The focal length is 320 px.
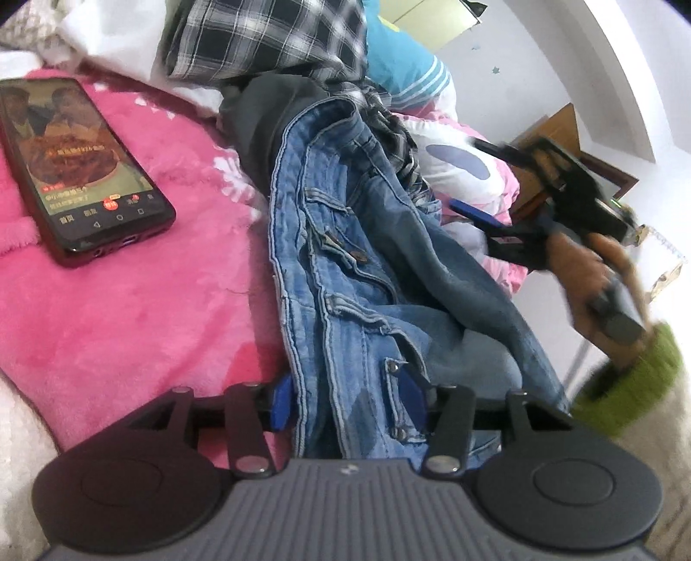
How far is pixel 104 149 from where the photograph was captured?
4.75 inches

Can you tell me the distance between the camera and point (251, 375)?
0.131m

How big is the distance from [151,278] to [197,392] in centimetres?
5.2

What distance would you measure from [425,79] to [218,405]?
73.2 centimetres

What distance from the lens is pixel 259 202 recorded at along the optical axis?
0.725 feet

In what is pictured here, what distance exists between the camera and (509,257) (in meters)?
0.296

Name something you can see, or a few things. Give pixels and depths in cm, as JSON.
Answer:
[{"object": "pink blanket", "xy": [129, 311], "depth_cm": 10.1}]

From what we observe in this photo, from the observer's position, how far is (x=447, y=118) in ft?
2.161

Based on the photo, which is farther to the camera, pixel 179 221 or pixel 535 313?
pixel 535 313

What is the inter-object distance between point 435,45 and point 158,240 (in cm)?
243.9

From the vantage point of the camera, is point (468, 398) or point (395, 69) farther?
point (395, 69)

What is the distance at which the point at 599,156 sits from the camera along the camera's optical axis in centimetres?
209.0

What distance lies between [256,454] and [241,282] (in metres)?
0.112

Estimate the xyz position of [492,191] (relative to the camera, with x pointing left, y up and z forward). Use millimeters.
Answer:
(-355, 251, 701)

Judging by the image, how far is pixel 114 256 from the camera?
10.7 centimetres

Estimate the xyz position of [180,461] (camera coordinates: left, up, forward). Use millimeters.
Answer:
(35, -35, 53)

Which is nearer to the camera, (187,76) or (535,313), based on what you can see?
(187,76)

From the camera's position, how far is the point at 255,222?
20.2cm
